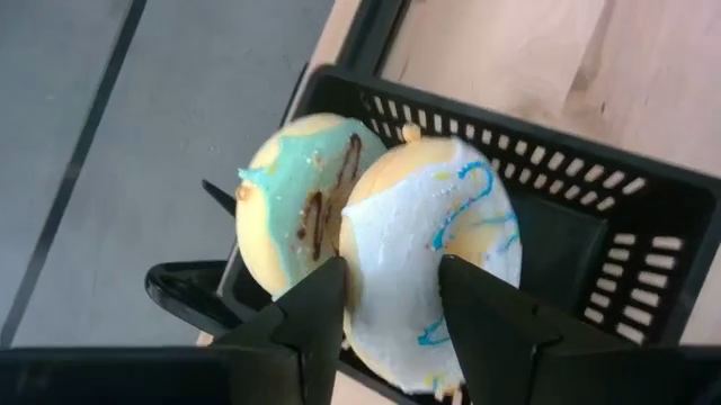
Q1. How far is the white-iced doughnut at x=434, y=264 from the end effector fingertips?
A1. 13 mm

